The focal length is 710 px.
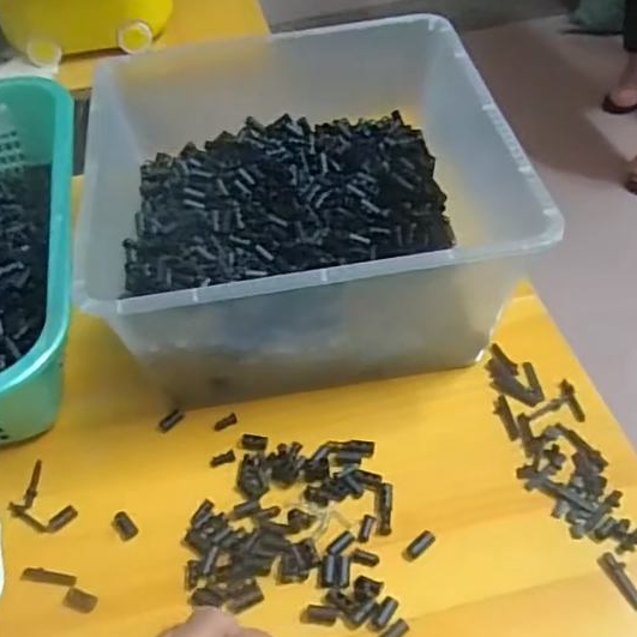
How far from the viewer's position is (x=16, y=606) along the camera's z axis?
42.9 cm

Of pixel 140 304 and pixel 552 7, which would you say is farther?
pixel 552 7

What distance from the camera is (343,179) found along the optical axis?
24.56 inches

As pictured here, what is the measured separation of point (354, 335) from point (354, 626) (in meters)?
0.199

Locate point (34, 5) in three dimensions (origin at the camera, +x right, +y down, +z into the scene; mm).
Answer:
(-329, -362, 828)

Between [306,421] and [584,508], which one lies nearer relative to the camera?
[584,508]

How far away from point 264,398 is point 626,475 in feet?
0.840

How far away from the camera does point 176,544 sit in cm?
45.8

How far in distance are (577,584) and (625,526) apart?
0.049 meters

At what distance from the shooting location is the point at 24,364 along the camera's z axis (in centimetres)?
44.2

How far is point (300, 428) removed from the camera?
20.04 inches

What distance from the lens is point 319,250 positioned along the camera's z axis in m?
0.597

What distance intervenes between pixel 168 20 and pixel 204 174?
0.425 meters

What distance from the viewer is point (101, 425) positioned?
20.80 inches

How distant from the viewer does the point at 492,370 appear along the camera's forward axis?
54.0cm

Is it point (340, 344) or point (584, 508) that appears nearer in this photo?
point (584, 508)

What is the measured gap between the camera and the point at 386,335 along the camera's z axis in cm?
51.8

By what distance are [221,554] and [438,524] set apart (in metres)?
0.142

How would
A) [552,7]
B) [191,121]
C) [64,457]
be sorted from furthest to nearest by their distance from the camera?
[552,7] > [191,121] > [64,457]

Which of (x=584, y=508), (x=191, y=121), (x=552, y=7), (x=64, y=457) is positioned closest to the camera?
(x=584, y=508)

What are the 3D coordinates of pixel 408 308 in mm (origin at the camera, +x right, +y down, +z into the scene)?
(64, -7, 509)

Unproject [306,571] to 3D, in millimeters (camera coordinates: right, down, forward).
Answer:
(-7, 159, 439)

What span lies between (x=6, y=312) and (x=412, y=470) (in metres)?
0.322
